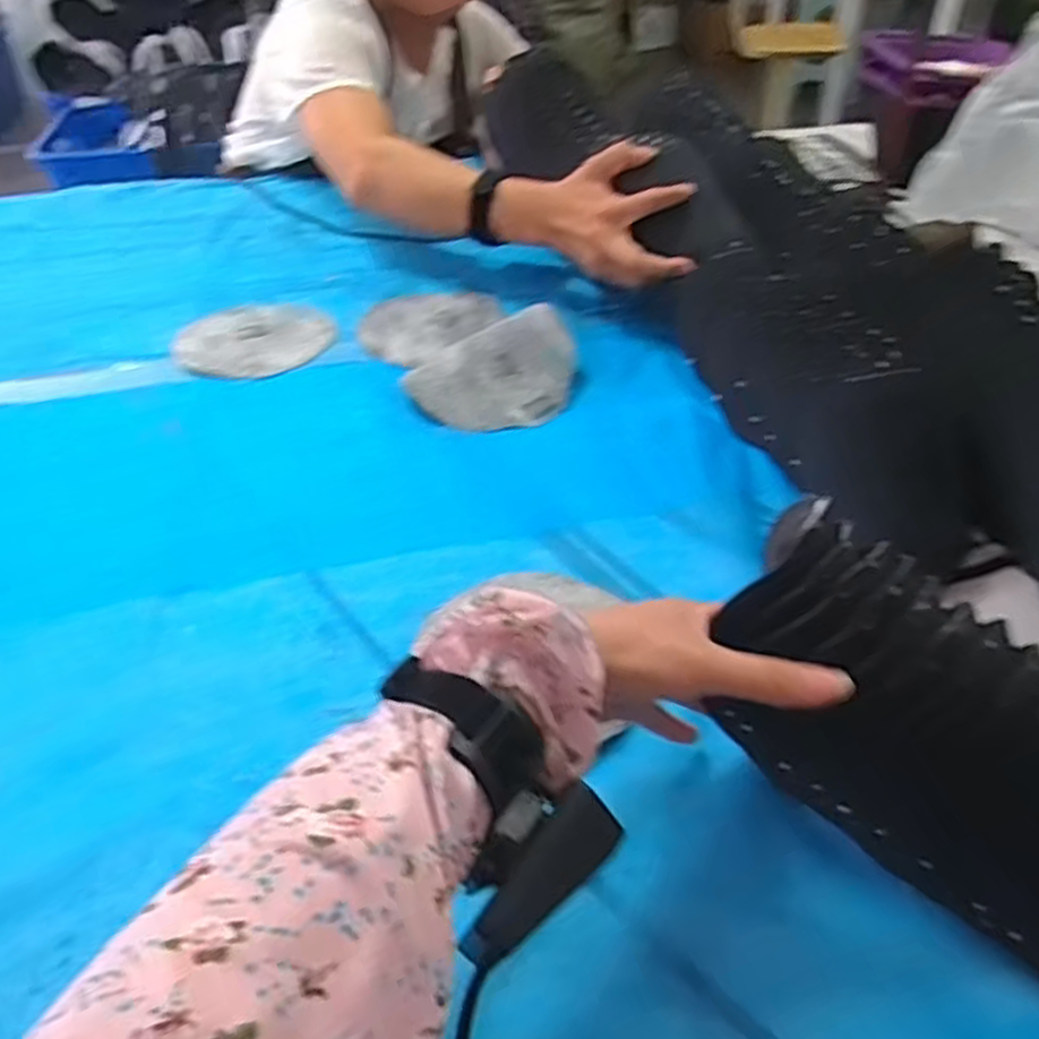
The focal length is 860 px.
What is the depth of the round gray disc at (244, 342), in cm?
80.8
